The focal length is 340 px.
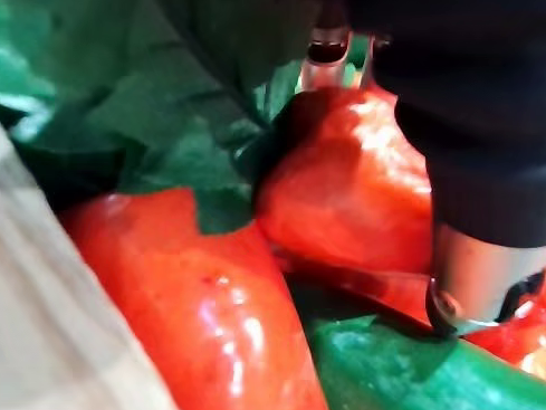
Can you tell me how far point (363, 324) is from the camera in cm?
9.9

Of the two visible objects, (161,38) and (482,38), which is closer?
(482,38)

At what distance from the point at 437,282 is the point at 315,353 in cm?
4.1

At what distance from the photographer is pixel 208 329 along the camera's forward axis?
0.262 feet

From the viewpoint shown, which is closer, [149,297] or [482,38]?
[482,38]

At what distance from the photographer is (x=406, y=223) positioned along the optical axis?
0.09 metres

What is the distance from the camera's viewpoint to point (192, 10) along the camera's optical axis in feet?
0.24

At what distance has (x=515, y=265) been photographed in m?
0.07

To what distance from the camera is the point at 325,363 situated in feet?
0.32

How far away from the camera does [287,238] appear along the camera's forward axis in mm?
98

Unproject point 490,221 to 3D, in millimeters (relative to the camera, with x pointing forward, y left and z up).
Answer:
(60, -41, -3)

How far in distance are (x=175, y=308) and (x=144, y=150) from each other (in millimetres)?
41

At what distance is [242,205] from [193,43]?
0.04 metres

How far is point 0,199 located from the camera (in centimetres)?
7.5

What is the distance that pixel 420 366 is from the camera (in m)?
0.09

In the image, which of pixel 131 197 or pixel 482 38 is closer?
pixel 482 38

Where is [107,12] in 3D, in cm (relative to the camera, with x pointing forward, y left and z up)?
(7.4, 3.4, 4.0)

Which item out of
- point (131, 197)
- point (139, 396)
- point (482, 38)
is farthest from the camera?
point (131, 197)

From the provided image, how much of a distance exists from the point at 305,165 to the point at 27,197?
0.07m

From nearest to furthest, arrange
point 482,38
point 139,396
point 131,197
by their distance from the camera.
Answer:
point 482,38, point 139,396, point 131,197

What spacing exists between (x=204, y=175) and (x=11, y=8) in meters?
0.05

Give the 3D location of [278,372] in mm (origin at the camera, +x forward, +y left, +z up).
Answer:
(82, -1, -41)

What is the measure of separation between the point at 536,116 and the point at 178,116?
0.07 m
